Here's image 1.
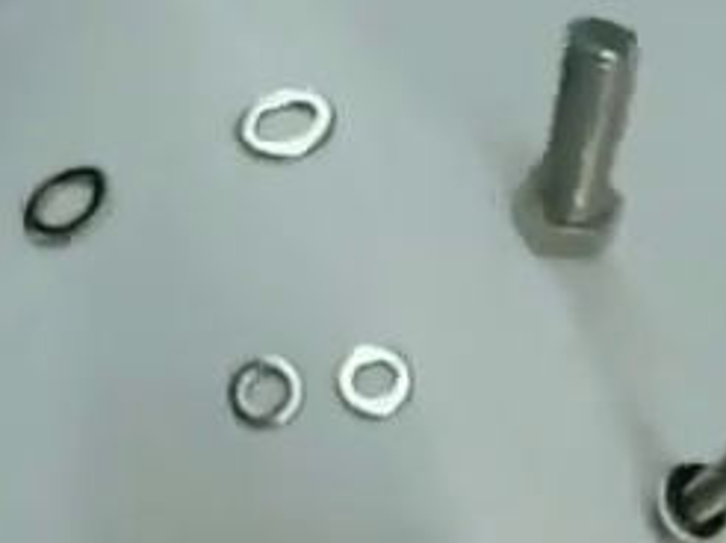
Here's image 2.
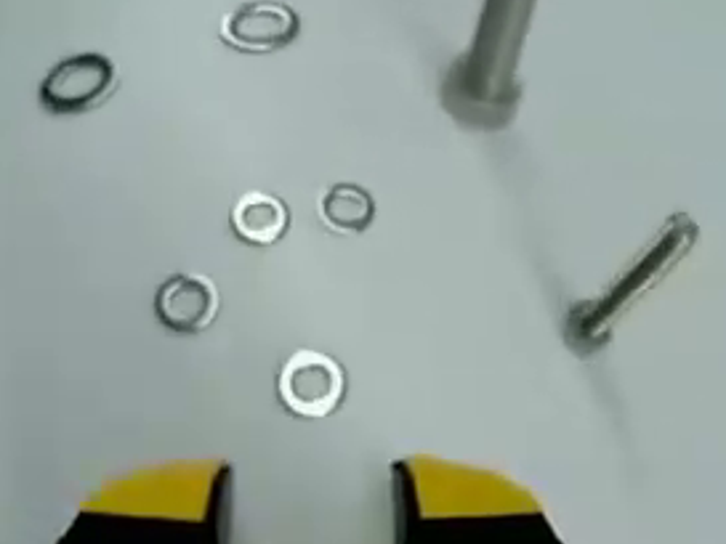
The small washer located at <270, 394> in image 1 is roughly 1.9 cm across.
